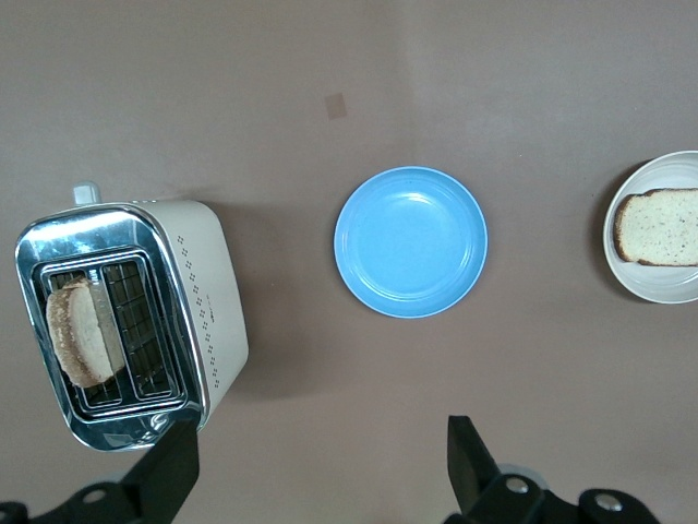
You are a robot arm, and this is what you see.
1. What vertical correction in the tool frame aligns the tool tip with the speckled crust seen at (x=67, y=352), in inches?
1.2 in down
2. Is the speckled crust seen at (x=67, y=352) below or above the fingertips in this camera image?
Above
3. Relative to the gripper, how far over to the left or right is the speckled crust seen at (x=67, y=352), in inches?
9.4 in left
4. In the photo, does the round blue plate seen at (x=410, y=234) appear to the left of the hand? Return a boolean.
False
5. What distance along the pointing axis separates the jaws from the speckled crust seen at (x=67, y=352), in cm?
19.9 cm
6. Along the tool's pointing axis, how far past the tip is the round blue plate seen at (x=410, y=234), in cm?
40.7 cm
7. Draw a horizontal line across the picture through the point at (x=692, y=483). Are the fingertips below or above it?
Above
